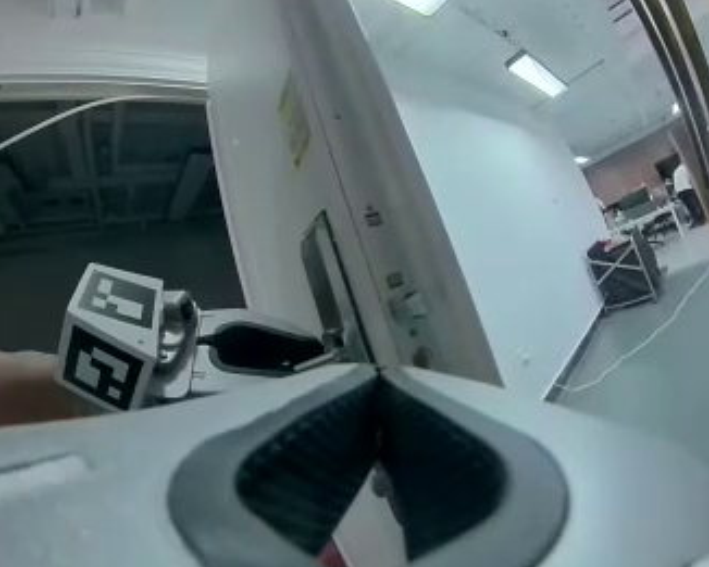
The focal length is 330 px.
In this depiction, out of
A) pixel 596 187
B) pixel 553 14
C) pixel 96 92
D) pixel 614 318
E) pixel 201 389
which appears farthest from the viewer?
pixel 596 187

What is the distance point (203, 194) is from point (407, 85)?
5.582ft

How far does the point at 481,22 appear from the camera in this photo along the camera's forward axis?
1.714m

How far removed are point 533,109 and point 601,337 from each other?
276.1cm

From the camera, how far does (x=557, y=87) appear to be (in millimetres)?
2245

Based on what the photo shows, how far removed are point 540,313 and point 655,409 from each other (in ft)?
2.999

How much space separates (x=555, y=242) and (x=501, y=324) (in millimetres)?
1268

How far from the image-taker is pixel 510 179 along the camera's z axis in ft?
7.535

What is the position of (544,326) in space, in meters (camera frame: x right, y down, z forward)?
(1.252, 0.335, 2.019)

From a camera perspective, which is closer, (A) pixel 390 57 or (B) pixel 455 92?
(A) pixel 390 57

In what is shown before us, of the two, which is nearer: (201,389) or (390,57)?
(201,389)

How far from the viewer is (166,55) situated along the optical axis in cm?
94.6

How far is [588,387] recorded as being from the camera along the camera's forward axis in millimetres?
1835

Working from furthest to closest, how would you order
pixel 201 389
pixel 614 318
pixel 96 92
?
pixel 614 318
pixel 96 92
pixel 201 389

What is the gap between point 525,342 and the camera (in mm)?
1853

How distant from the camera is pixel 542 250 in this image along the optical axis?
7.495ft

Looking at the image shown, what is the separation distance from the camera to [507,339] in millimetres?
1761

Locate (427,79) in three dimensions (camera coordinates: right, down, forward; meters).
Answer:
(0.524, -1.465, 2.015)

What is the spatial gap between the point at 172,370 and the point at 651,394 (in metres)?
2.251

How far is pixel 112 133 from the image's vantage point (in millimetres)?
1536

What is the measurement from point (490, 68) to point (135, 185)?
123.34 inches

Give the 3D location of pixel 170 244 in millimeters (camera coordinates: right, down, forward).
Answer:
(-1669, -296, 2781)
